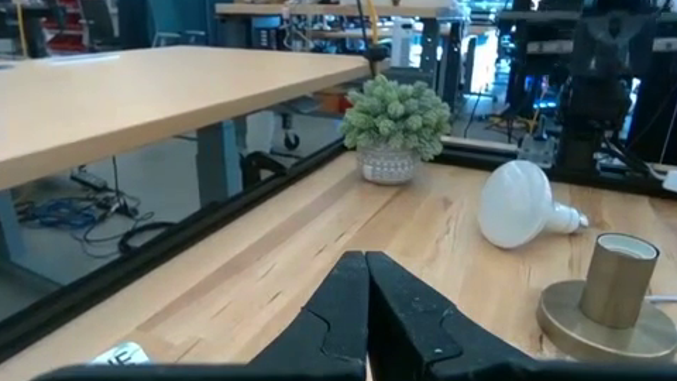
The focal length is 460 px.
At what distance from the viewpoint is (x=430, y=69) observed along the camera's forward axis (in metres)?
2.257

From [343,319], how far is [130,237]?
7.482ft

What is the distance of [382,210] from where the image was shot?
583 mm

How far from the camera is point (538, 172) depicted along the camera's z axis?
473 mm

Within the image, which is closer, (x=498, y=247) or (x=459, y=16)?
(x=498, y=247)

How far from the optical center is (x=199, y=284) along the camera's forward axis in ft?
1.376

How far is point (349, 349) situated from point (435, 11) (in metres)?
2.158

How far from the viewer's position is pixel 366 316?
73 millimetres

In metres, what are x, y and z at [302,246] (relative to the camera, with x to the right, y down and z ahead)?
(-0.039, 0.061, 0.494)

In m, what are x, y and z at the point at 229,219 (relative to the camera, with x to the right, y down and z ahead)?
(-0.132, 0.035, 0.546)

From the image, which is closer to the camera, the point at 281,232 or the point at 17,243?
the point at 281,232

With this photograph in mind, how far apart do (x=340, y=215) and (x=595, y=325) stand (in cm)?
30.2

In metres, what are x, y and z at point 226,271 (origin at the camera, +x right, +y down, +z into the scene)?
(-0.109, 0.079, 0.442)

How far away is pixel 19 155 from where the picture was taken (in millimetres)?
401

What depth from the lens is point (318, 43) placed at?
285.7 cm

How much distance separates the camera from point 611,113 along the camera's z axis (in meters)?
0.619

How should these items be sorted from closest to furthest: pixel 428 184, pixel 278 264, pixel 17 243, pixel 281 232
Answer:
pixel 278 264, pixel 281 232, pixel 428 184, pixel 17 243

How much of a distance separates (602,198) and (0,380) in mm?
698

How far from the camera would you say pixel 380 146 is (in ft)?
2.053

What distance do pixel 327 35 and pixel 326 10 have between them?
549 millimetres

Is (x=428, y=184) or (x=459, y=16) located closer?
(x=428, y=184)

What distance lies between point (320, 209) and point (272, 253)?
123 mm

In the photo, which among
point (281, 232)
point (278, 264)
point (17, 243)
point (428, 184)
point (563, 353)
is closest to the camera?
point (563, 353)
